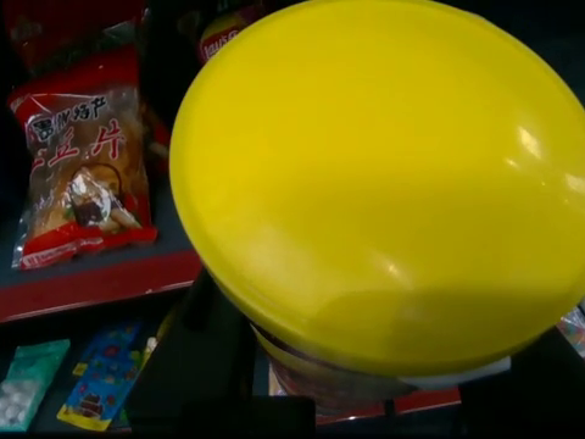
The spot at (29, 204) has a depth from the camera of 473 mm.
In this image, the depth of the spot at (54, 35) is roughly 541 mm.
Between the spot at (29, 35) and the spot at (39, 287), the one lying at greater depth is the spot at (29, 35).
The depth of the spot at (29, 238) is 465 mm.
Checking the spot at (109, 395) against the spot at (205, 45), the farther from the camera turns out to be the spot at (109, 395).
